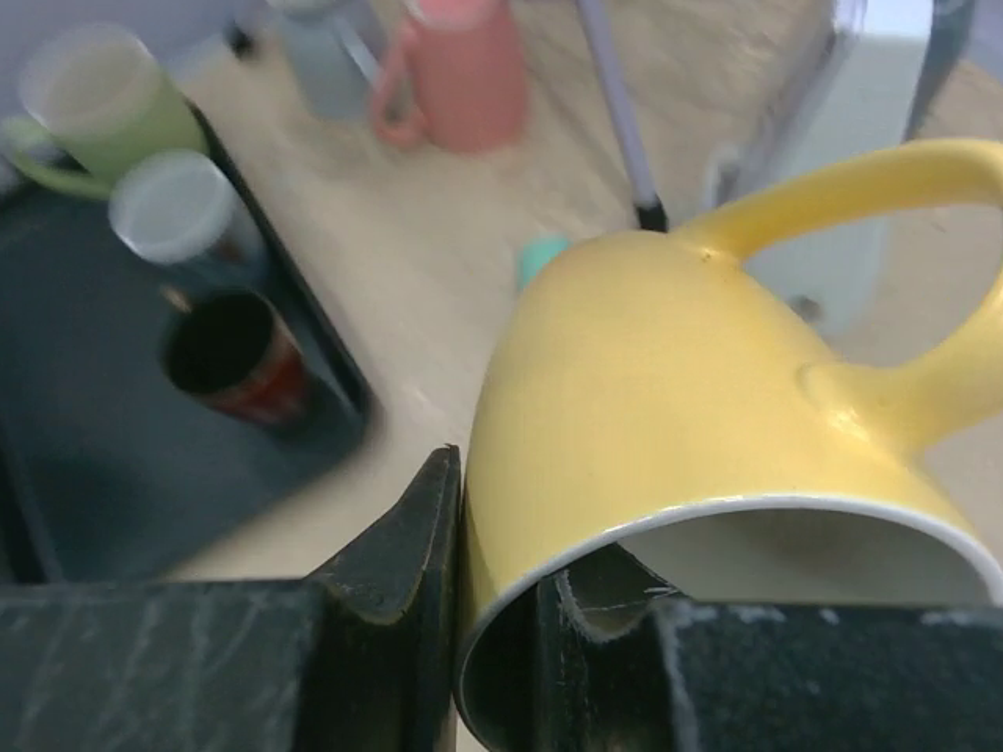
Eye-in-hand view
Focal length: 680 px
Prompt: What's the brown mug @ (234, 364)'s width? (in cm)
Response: Approx. 7.7 centimetres.

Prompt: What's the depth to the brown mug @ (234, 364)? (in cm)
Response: Approx. 40.7 centimetres.

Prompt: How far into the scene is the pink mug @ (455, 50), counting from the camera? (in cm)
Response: Approx. 40.9 centimetres.

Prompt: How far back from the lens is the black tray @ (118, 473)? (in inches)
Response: Approx. 17.1 inches.

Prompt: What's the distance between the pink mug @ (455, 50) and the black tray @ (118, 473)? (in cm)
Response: Approx. 33.9 centimetres.

